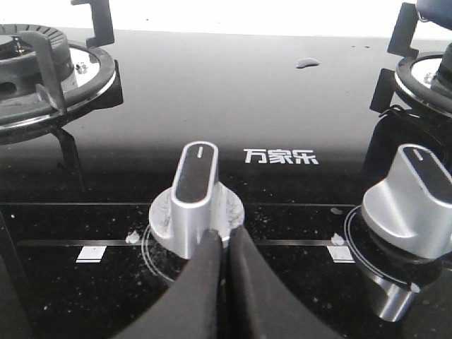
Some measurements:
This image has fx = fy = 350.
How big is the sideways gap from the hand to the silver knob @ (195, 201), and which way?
Left 11 millimetres
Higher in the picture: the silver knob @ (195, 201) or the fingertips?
The silver knob @ (195, 201)
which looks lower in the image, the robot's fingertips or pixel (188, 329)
Pixel (188, 329)
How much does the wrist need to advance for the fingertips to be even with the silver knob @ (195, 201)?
18 millimetres
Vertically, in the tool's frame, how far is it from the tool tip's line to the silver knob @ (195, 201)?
Up 10 millimetres
